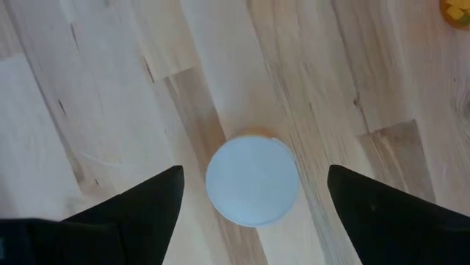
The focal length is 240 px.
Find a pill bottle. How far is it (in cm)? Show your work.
Pixel: (253, 180)
Opposite edges: (241, 135), (263, 225)
Apparent size = sqrt((263 - 241)**2 + (225 - 135)**2) = 93 px
Real size ~ 4.5 cm
Distance = focal length * real size / apparent size = 240 * 4.5 / 93 = 11.6 cm
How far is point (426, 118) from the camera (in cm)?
16.3
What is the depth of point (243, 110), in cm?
17.4
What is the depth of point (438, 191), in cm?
16.9
